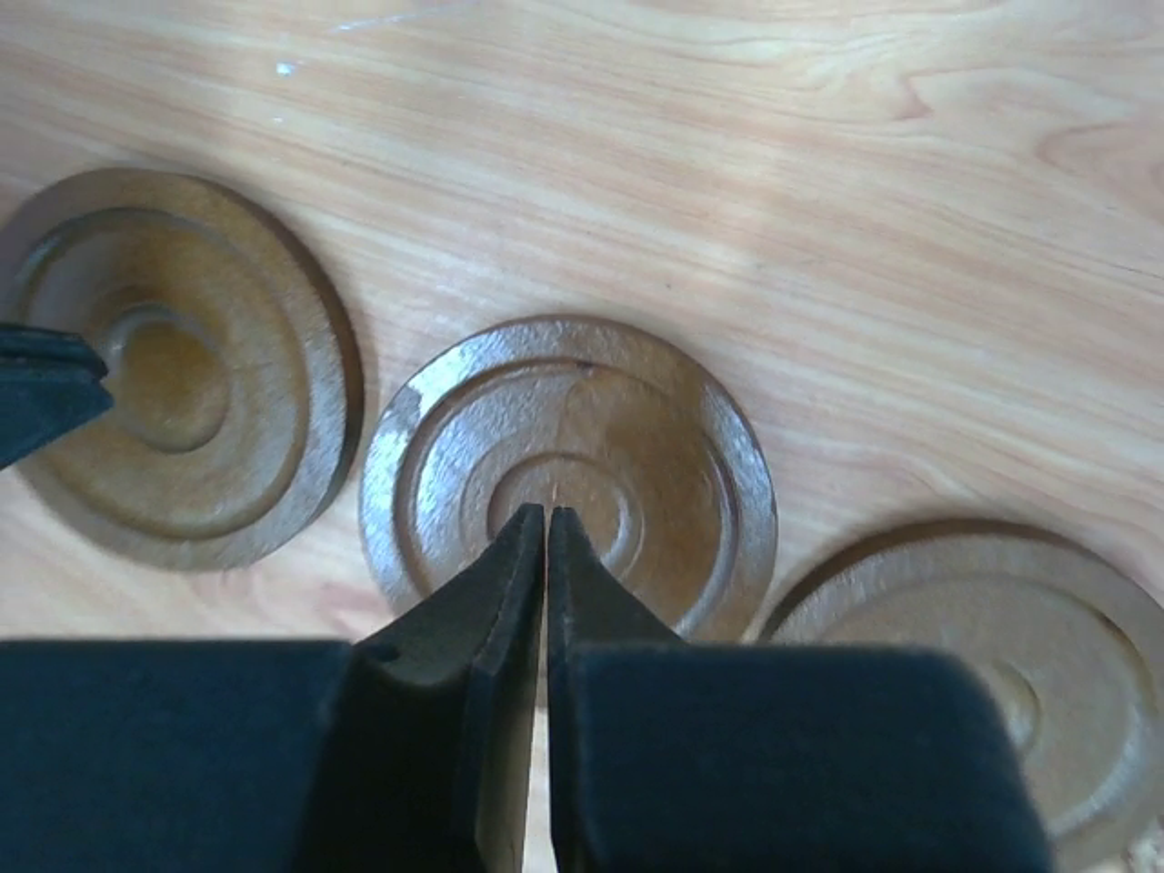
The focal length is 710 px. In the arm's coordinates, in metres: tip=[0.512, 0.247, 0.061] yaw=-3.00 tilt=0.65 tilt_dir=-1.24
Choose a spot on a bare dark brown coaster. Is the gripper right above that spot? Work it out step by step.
Bare dark brown coaster: pixel (1061, 635)
Going straight down, the gripper lands at: (570, 477)
Gap right in the picture ≈ 0.123 m
Gap up in the picture ≈ -0.034 m
Picture right, in the arm's axes = (cos(yaw), sin(yaw)) = (cos(-3.00), sin(-3.00)) = (-0.990, -0.141)
Picture up, in the arm's axes = (-sin(yaw), cos(yaw)) = (0.141, -0.990)
Move = gap right · picture right + gap up · picture up = 0.123 · (-0.990, -0.141) + (-0.034) · (0.141, -0.990) = (-0.127, 0.016) m
Target = tip + move = (0.512, 0.247) + (-0.127, 0.016) = (0.385, 0.263) m
Distance to move = √((-0.127)² + 0.016²) = 0.128 m
Lined up (within 0.02 m)? 0.128 ≥ 0.02, so no
